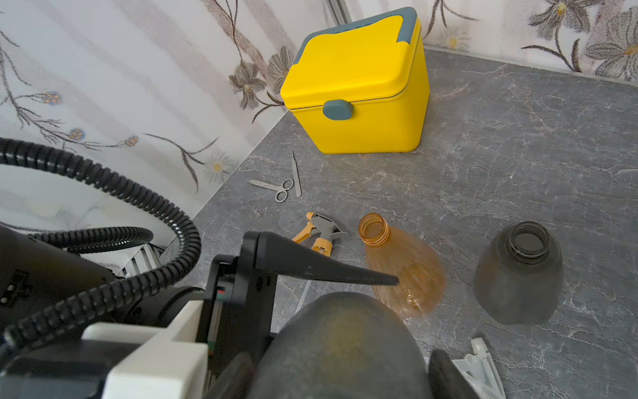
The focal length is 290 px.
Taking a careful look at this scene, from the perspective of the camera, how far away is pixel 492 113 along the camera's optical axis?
1.512 ft

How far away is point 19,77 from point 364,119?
551mm

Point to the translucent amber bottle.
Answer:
(403, 270)

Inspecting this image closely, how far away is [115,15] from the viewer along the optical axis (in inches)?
20.71

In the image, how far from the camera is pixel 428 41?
0.634 m

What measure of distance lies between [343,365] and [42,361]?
0.084 metres

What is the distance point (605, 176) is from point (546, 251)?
0.769 ft

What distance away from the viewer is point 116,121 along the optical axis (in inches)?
23.15

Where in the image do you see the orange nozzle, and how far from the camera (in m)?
(322, 233), 0.482 m

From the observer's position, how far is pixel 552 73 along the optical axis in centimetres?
44.7

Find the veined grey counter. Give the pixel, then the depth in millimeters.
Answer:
(584, 159), 365 millimeters

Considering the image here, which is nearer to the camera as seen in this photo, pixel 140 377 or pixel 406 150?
pixel 140 377

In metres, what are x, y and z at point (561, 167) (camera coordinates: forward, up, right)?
(0.373, 0.039, 0.329)

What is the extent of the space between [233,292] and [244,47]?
0.646 meters

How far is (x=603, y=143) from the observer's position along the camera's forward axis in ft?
1.189

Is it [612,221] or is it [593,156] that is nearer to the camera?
[612,221]

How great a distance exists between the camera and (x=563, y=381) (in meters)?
0.276

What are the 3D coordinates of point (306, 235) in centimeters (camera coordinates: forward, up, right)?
(49.8, -5.8, -1.9)

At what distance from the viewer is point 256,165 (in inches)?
26.74

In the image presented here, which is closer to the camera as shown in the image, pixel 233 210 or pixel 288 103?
pixel 288 103
